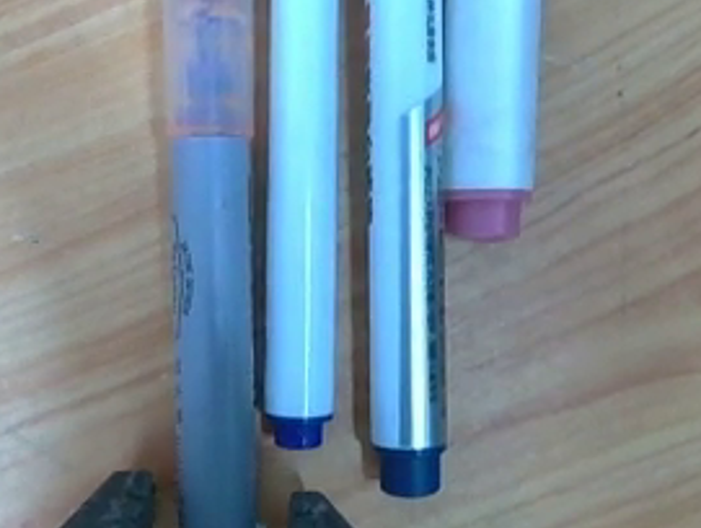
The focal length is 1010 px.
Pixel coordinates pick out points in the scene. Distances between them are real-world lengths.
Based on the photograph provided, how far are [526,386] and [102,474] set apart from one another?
6.5cm

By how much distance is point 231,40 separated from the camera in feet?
0.453

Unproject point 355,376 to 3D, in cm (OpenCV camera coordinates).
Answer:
(0.1, 1.7, 15.1)

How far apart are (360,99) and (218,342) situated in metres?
0.040

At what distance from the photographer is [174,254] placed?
0.455 ft

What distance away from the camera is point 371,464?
0.152 meters

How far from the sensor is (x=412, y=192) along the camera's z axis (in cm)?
14.1

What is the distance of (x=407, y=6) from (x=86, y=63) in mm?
45

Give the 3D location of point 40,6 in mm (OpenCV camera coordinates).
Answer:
(-44, -36, 142)

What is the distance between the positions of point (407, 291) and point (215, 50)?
41 mm

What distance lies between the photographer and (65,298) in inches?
5.66

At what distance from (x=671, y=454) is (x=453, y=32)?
0.236 feet

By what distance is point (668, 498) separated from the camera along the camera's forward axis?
160 mm

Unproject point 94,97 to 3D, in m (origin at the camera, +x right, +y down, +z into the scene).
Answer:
(-0.036, -0.024, 0.144)

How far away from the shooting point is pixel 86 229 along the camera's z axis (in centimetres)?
14.4

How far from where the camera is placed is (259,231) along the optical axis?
0.476ft

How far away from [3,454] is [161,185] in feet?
0.151

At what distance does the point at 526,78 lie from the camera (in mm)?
143
